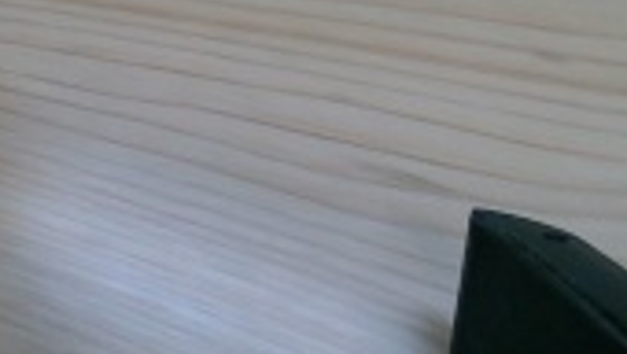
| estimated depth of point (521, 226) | 91 millimetres |
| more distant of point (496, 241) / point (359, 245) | point (359, 245) |
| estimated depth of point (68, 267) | 114 millimetres |
